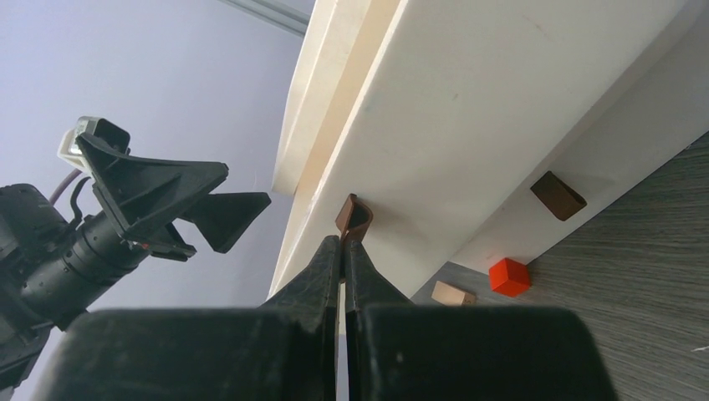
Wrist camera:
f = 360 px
Depth to the surface at x=55, y=281, please. Measure in meters. Tell me briefly. Roughly 0.301 metres from the viewpoint.
Is the surface at x=506, y=40 more distant from the camera than 0.05 metres? (yes/no) yes
Give me the depth of the surface at x=475, y=219. Measure in meters. Tell me briefly. Estimated at 0.168 metres.
Judging from the image, how far is the surface at x=55, y=281 from the surface at x=506, y=40 (meters)? Answer in a sentence. They're about 0.371 metres apart.
Estimate the real-world distance between the surface at x=119, y=292 and the surface at x=262, y=112. Measure in meters. Tell me briefly. ~0.378 metres
How much distance separates the camera from the surface at x=594, y=78 (meters)? Tell me briefly. 0.120 metres, roughly.
Check whether the distance from the camera to the surface at x=262, y=112 is below 0.3 metres. (yes/no) no
